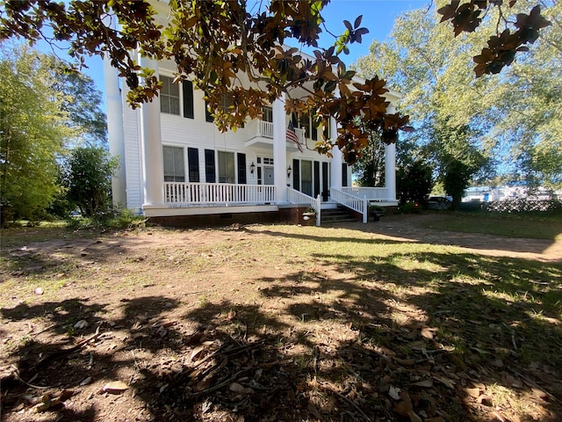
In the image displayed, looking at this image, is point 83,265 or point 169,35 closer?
point 169,35

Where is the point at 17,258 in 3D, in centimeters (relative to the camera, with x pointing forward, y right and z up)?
(415, -422, -75)

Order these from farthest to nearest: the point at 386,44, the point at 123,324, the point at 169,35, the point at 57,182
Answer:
the point at 386,44
the point at 57,182
the point at 169,35
the point at 123,324

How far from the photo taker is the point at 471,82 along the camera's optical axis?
40.0 ft

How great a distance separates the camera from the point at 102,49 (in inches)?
125

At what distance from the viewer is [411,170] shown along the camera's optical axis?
1906 cm

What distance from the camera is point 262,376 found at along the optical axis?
5.30ft

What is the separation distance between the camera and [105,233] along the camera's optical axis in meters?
6.62

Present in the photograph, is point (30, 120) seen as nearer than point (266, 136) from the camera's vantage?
Yes

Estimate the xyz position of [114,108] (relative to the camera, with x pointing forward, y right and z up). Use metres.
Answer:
(10.72, -6.87, 4.23)

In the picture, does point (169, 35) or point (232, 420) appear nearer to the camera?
point (232, 420)

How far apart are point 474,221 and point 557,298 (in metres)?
10.7

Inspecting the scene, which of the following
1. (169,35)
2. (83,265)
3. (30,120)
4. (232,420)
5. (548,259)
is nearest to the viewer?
(232,420)

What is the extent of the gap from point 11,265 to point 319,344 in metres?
4.57

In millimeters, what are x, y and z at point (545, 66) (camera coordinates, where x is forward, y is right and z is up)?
(10234, 10442, 5697)

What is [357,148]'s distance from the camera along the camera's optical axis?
2291 mm

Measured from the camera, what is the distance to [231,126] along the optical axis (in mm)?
3486

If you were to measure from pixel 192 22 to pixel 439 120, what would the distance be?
1858 cm

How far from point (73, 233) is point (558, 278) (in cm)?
959

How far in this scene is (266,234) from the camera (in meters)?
7.20

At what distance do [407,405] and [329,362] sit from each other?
49 centimetres

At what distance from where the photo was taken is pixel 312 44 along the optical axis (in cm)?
221

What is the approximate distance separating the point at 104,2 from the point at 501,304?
525 cm
